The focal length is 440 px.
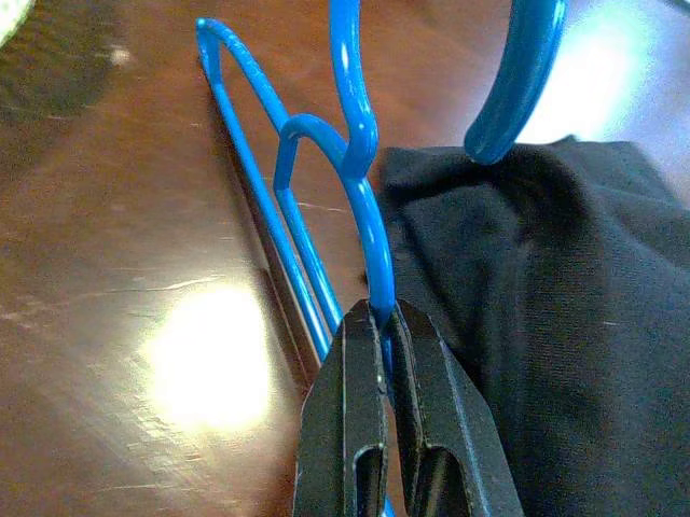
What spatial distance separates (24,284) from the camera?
143 millimetres

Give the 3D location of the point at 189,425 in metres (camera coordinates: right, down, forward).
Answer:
(-0.049, 0.055, 0.138)

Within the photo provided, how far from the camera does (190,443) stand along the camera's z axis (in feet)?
0.445

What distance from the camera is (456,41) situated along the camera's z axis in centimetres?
30.6

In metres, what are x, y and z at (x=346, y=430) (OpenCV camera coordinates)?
(0.000, 0.027, 0.067)

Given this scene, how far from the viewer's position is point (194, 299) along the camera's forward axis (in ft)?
0.517

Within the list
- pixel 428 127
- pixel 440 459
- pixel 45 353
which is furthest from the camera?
pixel 428 127

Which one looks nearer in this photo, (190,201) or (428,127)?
(190,201)

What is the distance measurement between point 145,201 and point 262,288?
5.8 cm

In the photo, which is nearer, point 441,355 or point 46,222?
point 441,355

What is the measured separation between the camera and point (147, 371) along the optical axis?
14.1cm

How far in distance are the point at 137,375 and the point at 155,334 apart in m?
0.014

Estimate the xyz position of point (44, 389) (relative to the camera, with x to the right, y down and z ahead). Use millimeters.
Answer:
(-90, 41, 131)

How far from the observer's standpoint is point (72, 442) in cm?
12.6

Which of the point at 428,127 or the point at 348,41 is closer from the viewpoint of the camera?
the point at 348,41

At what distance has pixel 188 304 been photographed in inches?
6.14

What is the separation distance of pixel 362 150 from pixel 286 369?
9.4 cm

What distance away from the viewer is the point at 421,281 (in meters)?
0.176

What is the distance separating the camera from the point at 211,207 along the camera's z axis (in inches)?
7.05

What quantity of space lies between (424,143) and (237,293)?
13.5 cm

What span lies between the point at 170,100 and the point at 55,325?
114 millimetres

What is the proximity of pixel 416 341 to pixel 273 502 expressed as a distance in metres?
0.085

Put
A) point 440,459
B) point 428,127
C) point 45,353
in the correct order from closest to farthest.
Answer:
point 440,459 < point 45,353 < point 428,127
